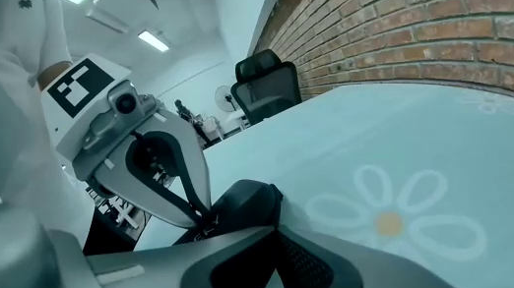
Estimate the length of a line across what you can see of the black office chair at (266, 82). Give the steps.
Physical size ≈ 49.1 cm
Edges: (234, 98), (295, 69)
Size in the image = sqrt((295 - 234)^2 + (98 - 69)^2) = 68 px
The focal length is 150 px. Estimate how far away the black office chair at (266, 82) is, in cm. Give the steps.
Depth = focal length * physical size / size in the image = 150 * 49.1 / 68 = 108.3 cm
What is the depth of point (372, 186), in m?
0.141
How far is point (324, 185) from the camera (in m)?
0.174
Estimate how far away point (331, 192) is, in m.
0.160
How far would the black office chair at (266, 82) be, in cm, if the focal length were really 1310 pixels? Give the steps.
Depth = focal length * physical size / size in the image = 1310 * 49.1 / 68 = 945.9 cm
